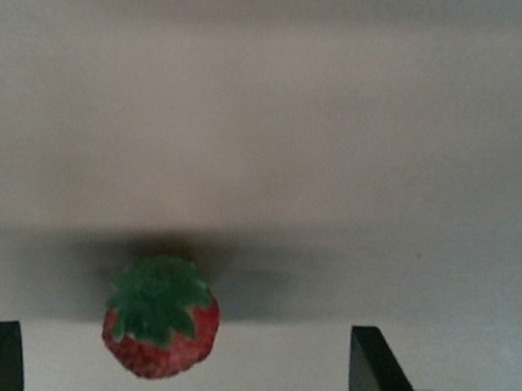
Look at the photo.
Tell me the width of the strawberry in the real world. 3.0 cm
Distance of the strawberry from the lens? 14.2 cm
